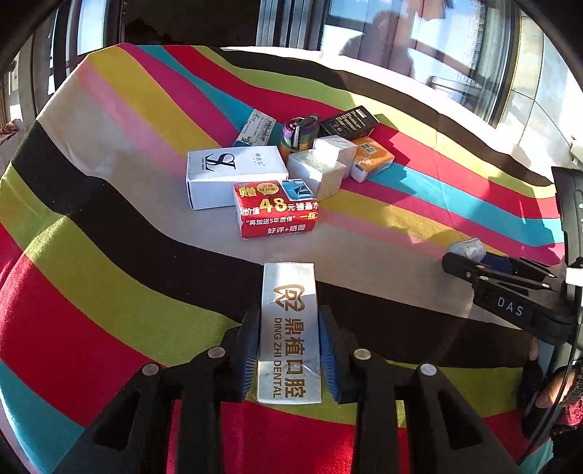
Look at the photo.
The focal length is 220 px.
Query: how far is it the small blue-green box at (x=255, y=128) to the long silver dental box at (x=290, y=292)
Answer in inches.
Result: 8.0 in.
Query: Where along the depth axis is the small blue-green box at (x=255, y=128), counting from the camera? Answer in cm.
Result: 23.2 cm.
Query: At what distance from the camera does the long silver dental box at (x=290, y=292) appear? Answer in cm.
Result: 12.1 cm.
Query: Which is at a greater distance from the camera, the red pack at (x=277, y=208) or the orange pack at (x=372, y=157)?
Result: The orange pack.
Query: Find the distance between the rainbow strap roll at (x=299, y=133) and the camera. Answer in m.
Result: 0.200 m.
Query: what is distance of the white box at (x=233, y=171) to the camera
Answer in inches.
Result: 6.5 in.
